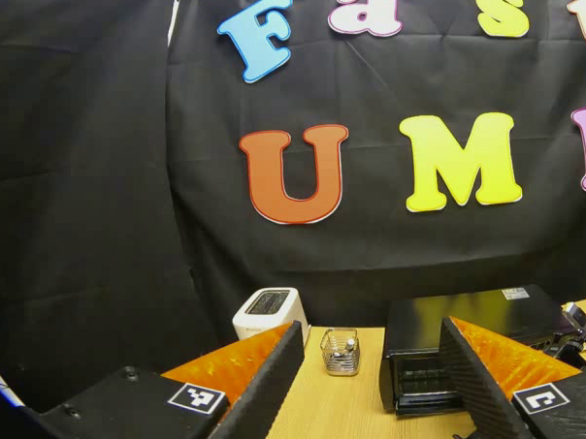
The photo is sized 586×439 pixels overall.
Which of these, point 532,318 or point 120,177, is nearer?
point 532,318

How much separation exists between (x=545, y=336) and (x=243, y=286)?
2.577 ft

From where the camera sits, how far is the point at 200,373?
0.334 feet

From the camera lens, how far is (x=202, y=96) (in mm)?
830

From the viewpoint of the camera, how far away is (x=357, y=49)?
0.700 m

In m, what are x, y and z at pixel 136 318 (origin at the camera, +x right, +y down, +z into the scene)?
(-0.425, 0.292, 0.697)

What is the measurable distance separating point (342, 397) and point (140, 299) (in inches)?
21.51

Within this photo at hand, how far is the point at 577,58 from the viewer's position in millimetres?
498

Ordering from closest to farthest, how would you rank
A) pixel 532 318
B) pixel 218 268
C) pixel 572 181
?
1. pixel 532 318
2. pixel 572 181
3. pixel 218 268

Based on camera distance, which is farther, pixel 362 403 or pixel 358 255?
pixel 358 255

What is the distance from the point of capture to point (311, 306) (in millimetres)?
840

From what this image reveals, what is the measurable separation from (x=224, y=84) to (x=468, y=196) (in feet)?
2.517

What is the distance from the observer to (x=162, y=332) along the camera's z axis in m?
0.761

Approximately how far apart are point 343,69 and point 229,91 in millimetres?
335

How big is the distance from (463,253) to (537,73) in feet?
2.082

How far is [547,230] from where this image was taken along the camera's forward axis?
2.049 ft

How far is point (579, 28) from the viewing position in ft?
1.499

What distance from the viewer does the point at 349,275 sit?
2.598 feet

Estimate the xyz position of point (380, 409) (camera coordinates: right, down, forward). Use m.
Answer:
(0.125, 0.398, 0.449)

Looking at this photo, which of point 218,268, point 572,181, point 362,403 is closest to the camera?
point 362,403

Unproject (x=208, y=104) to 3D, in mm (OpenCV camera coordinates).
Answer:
(-268, -368, 832)

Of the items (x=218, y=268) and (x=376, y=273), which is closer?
(x=376, y=273)

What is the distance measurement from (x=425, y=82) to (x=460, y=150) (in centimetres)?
22.7
